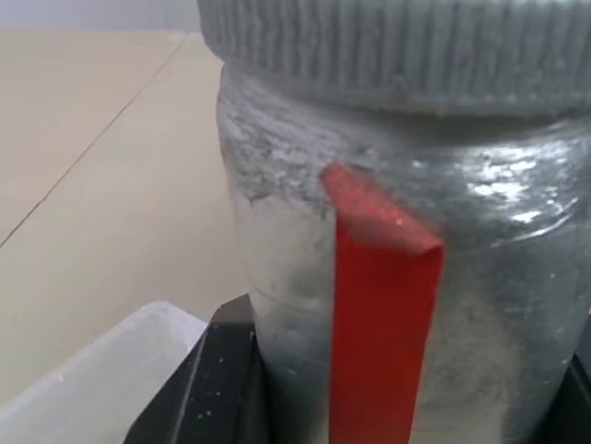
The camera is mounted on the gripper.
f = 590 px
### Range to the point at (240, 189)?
~0.062 m

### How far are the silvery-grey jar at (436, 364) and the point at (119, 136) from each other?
~0.385 m

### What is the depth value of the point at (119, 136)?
~0.413 m

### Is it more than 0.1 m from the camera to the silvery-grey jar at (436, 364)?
nope

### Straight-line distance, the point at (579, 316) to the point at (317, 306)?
~0.029 m

